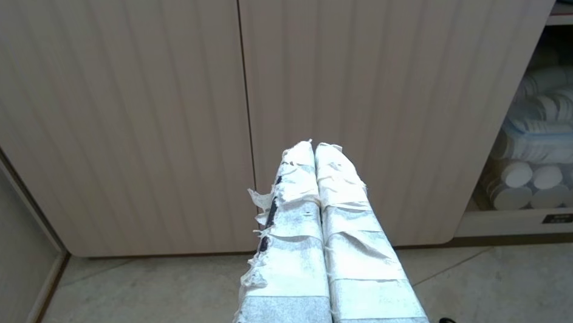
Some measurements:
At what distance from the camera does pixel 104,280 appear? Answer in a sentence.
Relative to the camera, pixel 104,280 sits at a depth of 85.3 centimetres.

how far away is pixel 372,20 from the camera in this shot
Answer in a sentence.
Relative to the camera, pixel 372,20 sits at a depth of 53.6 centimetres.

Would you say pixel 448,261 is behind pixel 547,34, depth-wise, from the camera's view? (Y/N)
N

